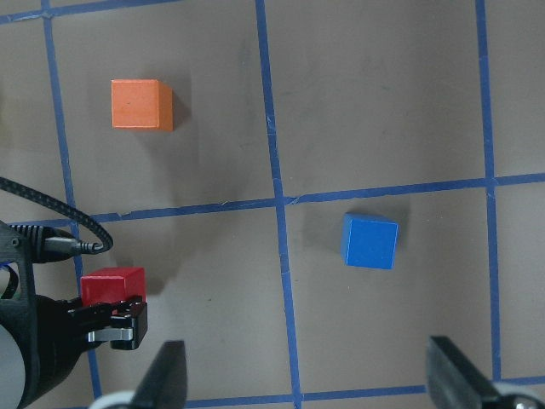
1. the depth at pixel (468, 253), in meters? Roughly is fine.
0.45m.
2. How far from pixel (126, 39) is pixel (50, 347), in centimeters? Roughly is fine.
33cm.
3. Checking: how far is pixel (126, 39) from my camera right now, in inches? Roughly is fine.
17in.
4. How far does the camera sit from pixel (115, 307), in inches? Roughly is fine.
15in.
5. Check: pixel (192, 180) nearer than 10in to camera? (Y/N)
N.
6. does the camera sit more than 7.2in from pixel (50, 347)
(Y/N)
Y.
